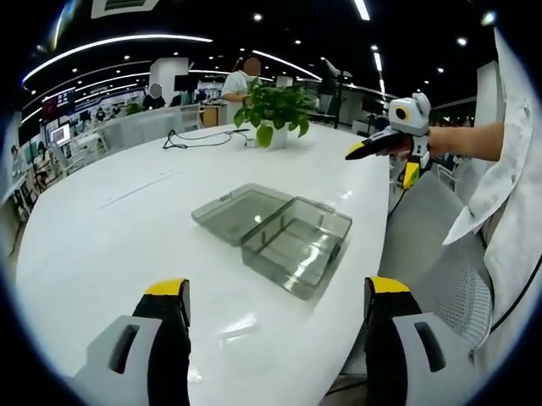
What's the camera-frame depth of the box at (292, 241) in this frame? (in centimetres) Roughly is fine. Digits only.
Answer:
30
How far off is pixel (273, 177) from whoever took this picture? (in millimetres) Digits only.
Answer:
510
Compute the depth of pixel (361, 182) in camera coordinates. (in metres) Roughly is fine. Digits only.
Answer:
0.55
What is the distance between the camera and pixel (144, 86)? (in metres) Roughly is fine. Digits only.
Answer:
3.43
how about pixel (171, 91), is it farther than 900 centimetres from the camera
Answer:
no
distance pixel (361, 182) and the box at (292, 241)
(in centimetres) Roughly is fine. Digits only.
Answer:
39
